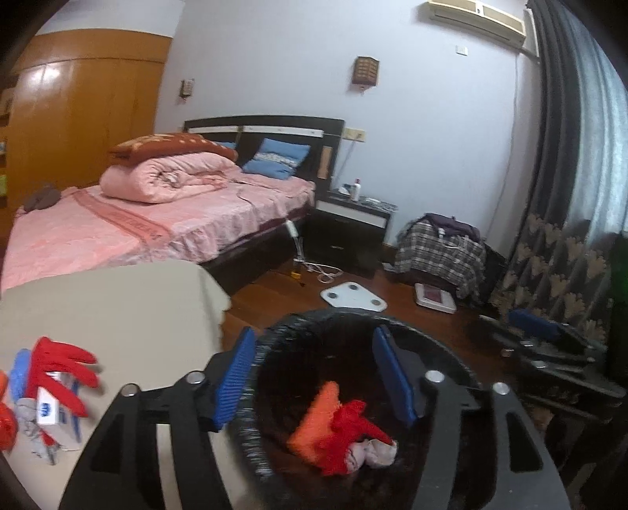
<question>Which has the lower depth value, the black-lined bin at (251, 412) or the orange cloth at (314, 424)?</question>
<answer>the black-lined bin</answer>
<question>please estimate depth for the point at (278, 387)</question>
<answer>27.8 centimetres</answer>
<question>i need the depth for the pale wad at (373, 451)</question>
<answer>27.2 centimetres</answer>
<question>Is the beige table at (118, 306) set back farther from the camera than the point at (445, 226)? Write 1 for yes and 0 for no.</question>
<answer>0</answer>
